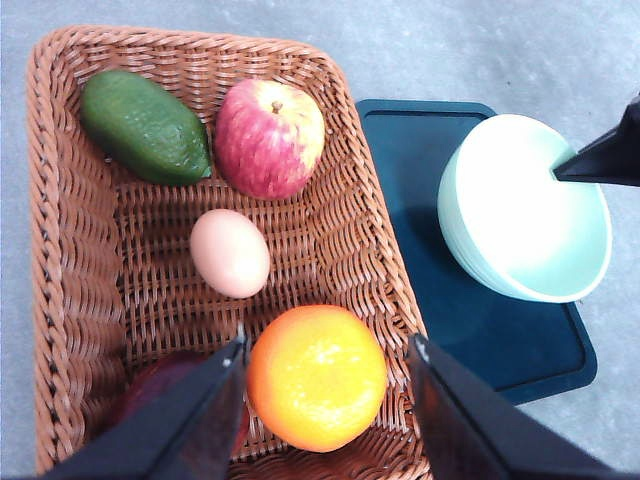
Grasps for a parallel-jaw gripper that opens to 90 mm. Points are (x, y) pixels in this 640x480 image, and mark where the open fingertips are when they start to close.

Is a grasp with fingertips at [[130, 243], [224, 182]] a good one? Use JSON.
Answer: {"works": false, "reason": "misses"}

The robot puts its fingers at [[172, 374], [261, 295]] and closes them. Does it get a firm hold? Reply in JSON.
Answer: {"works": false, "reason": "finger_hits_object"}

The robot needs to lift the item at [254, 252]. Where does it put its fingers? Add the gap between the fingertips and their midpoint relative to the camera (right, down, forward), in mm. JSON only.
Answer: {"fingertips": [[193, 213], [269, 306]], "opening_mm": 79, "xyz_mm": [-66, 13, 294]}

